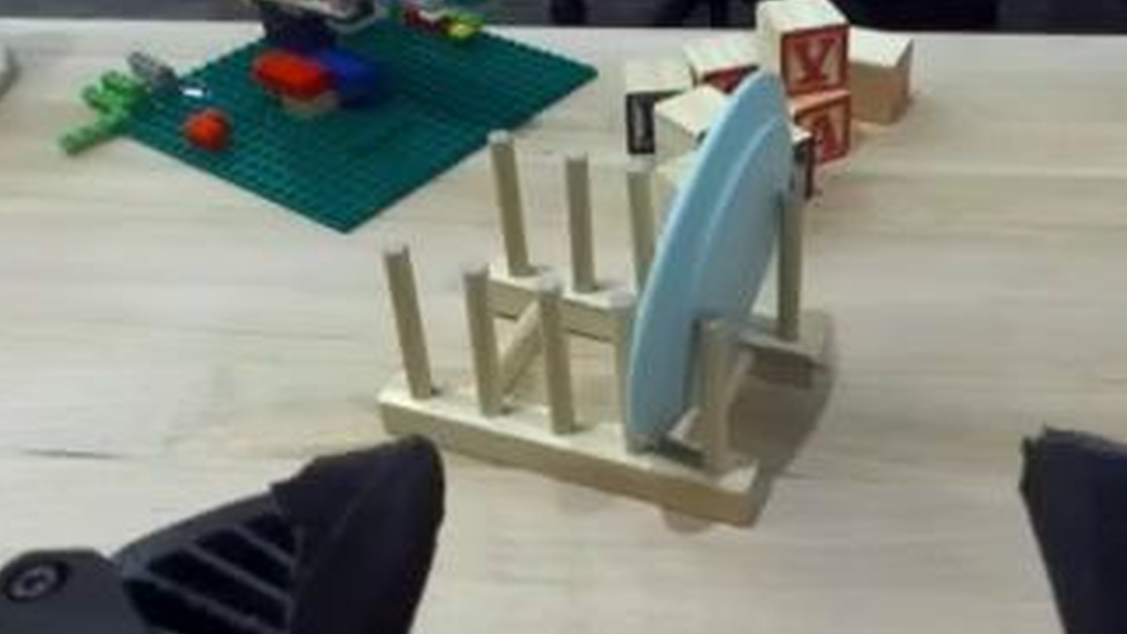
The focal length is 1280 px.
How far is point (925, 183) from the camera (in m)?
0.532
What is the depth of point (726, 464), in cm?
38.3
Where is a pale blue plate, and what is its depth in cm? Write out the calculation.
Pixel: (722, 229)
Edges: (644, 434), (779, 84)
Size in the image = √((779 − 644)² + (434 − 84)²) = 375 px
Physical size ≈ 10.5 cm
Distance = focal length × physical size ÷ size in the image = 1280 × 10.5 ÷ 375 = 35.8 cm
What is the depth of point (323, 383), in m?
0.438
